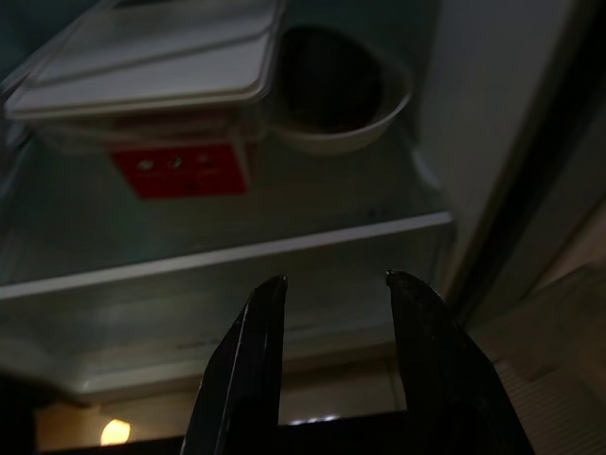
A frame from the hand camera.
Q1. I want to know how far the bowl @ (335, 100) is from pixel (340, 405). In m, please. Answer in JSON.
A1. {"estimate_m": 0.403}

Q2. Tell me the distance from the viewpoint to the bowl @ (335, 100). In m, please. Answer in JSON.
A2. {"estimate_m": 0.347}

Q3. Q: distance between pixel (506, 186) and pixel (40, 57), in m? Answer in JSON.
A3. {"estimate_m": 0.376}

Q4. How far into the scene is pixel (200, 36), counting from the camera, in m? Answer in JSON.
A4. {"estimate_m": 0.287}

